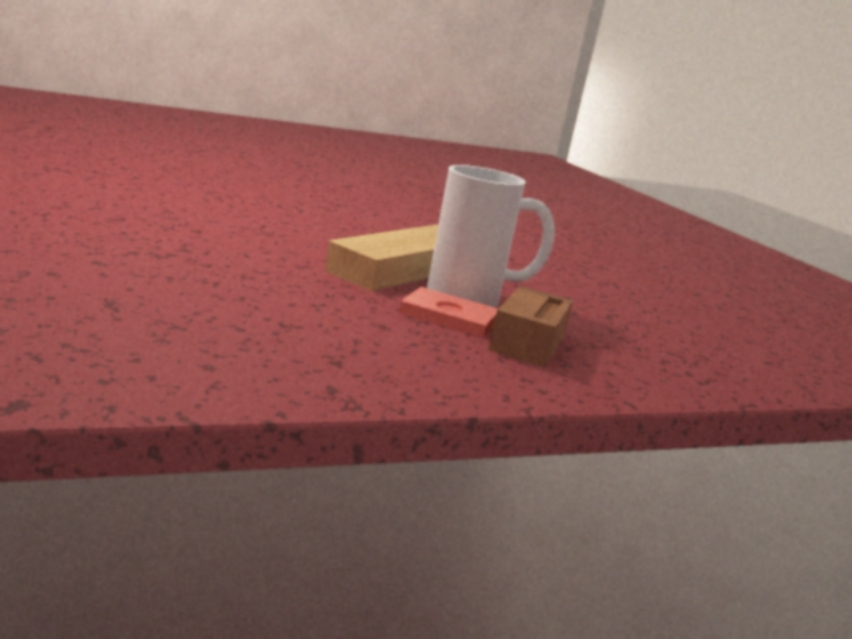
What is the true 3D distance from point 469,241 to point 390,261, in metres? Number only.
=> 0.073
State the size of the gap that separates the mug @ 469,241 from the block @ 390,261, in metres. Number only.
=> 0.015
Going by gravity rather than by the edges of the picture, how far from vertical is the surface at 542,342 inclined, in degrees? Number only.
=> 0
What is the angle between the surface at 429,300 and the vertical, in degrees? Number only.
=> 90
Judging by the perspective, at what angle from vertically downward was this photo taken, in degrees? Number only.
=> 69
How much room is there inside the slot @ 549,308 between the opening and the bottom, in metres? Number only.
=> 0.005
